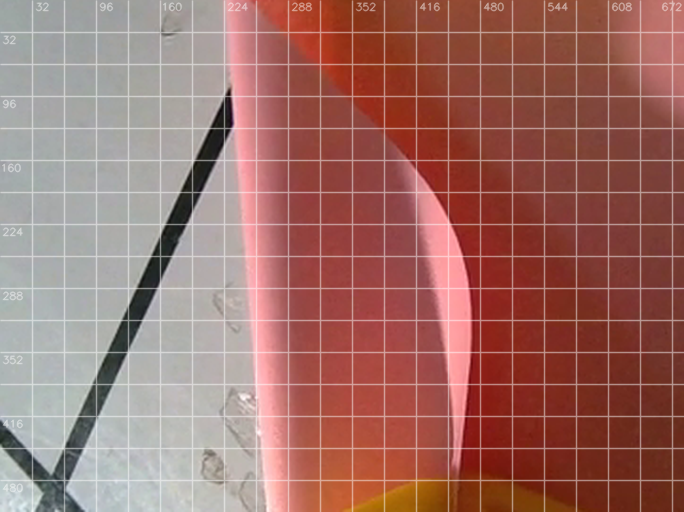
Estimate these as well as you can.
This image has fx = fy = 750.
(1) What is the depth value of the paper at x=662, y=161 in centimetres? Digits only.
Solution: 8.2
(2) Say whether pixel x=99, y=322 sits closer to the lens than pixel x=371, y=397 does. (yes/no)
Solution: no
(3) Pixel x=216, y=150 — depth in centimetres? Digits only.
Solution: 12.0
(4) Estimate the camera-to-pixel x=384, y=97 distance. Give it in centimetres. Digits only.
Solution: 10.0
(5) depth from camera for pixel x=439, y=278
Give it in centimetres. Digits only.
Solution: 9.6
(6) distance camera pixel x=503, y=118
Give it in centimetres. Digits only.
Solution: 9.2
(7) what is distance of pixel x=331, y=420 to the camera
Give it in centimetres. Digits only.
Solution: 10.4
